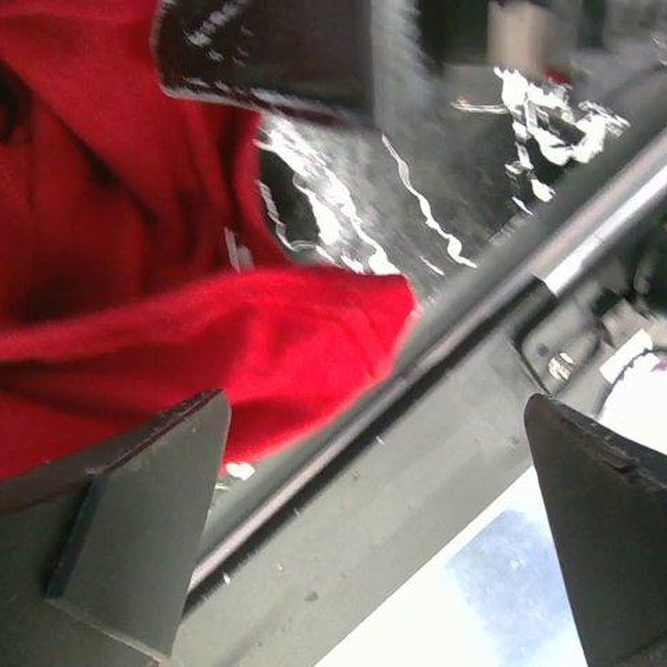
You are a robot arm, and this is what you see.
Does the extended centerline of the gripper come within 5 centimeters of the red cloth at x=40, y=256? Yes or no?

no

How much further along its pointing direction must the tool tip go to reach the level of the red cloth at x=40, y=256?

About 1.4 inches, forward only.

